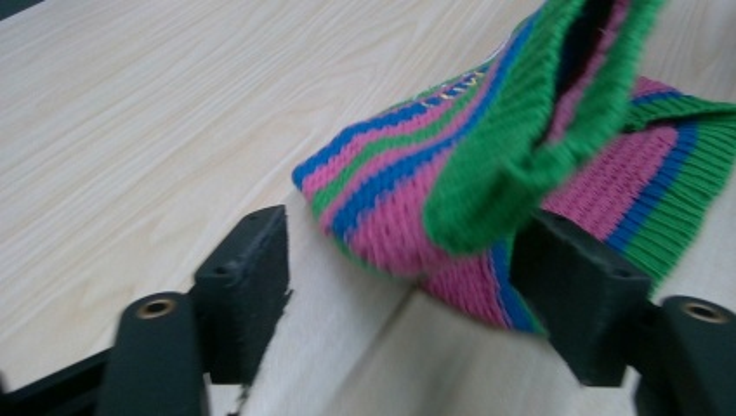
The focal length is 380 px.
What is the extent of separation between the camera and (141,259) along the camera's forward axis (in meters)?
0.17

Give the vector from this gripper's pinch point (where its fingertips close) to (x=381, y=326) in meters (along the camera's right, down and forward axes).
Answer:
(-0.005, 0.037, 0.028)

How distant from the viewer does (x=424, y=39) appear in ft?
0.84

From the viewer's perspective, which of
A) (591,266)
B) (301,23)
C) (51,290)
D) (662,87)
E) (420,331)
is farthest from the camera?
(301,23)

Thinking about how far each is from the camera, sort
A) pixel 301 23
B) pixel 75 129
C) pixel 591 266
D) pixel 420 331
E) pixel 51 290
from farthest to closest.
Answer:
pixel 301 23 → pixel 75 129 → pixel 51 290 → pixel 420 331 → pixel 591 266

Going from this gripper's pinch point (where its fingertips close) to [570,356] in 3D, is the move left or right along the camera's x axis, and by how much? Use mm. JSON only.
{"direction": "right", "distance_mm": 32}

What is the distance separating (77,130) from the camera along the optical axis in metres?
0.24

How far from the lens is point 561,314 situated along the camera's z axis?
79 mm

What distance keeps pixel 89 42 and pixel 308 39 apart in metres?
0.19

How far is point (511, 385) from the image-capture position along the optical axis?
0.410ft

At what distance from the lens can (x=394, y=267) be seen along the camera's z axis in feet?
0.43

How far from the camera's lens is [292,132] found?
21.3cm

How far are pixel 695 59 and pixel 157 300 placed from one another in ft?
0.93

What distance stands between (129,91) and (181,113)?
2.21 inches

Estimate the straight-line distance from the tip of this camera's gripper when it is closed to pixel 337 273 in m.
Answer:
0.05

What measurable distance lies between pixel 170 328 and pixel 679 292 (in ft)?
0.54

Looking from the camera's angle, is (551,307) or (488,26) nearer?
(551,307)

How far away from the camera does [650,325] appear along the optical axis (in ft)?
0.21

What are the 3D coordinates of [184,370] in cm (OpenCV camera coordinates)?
(-2.6, 2.3, 5.3)

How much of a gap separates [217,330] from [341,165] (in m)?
0.10

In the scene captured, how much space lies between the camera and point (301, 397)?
0.427 ft

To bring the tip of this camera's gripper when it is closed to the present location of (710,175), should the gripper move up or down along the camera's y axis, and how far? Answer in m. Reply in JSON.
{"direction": "up", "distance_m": 0.021}

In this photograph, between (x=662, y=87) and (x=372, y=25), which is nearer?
(x=662, y=87)

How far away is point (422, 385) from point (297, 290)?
0.06 metres

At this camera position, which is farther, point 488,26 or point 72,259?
point 488,26

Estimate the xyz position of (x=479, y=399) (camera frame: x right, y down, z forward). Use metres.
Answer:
(0.037, 0.063, 0.124)

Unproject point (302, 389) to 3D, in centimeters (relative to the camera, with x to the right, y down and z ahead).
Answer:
(-2.3, 6.4, 13.2)
